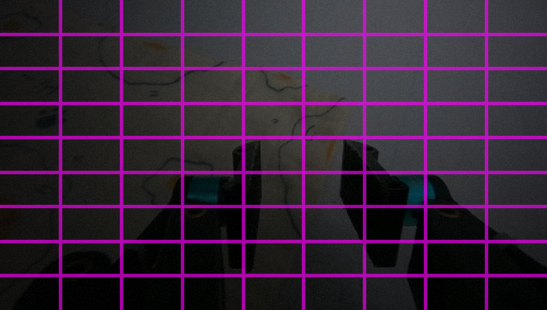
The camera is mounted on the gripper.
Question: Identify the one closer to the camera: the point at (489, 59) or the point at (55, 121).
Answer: point at (55, 121)

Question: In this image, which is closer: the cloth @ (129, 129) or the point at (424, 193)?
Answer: point at (424, 193)

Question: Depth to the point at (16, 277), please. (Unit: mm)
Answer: 107

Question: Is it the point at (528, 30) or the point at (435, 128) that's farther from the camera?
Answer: point at (528, 30)

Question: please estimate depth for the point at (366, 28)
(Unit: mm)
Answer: 193

